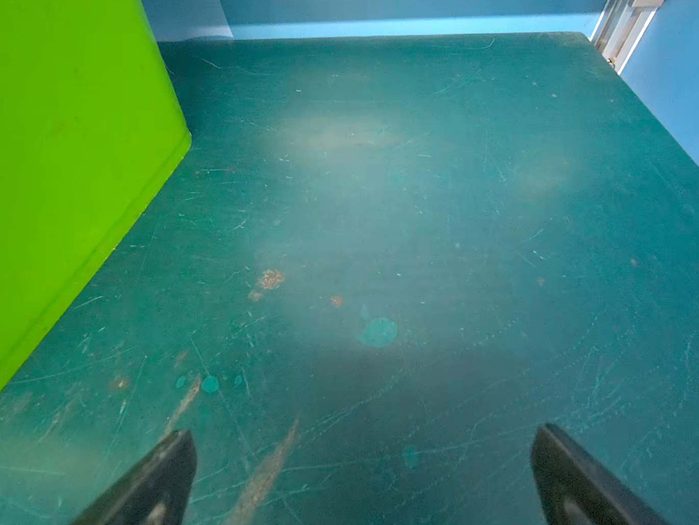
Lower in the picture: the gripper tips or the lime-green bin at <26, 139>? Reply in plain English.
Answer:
In the picture, the gripper tips appear lower than the lime-green bin at <26, 139>.
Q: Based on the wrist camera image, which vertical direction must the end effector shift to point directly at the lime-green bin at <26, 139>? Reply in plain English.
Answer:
In image space, the end effector points at the lime-green bin at <26, 139> after moving up.
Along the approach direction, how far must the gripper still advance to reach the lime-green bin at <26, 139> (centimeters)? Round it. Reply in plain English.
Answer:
Depth-wise, along the approach, the lime-green bin at <26, 139> lies in front of the fingers by 9 cm.
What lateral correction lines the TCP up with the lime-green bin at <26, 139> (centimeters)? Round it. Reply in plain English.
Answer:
I need to move sideways to line up with the lime-green bin at <26, 139>, and the move is 14 cm to the left.
